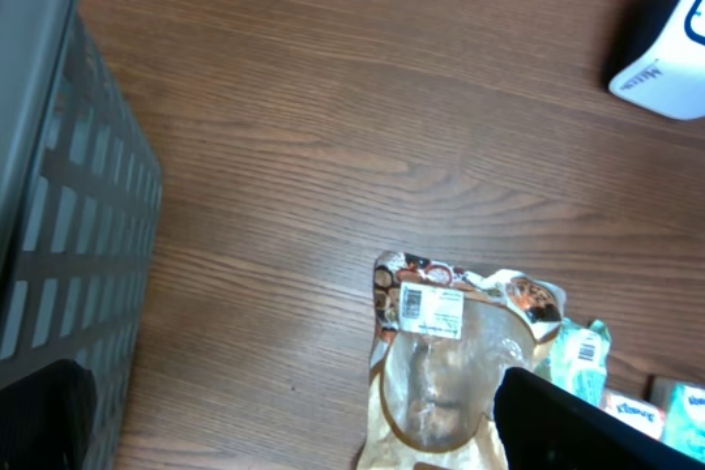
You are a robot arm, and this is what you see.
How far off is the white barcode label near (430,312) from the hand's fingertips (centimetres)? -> Roughly 27.0 centimeters.
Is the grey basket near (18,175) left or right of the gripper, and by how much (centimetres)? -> 6.4 centimeters left, roughly.
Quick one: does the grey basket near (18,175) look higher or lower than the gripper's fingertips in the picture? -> The grey basket near (18,175) is higher in the picture.
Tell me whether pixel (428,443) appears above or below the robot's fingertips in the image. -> In the image, pixel (428,443) is below the robot's fingertips.
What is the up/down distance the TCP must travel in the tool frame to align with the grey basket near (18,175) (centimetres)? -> Jog 4.1 centimeters up.
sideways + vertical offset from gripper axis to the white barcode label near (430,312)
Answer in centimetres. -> It's 11.1 centimeters right and 13.2 centimeters down in the gripper's frame.
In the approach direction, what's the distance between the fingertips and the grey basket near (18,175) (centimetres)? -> 2.5 centimeters.
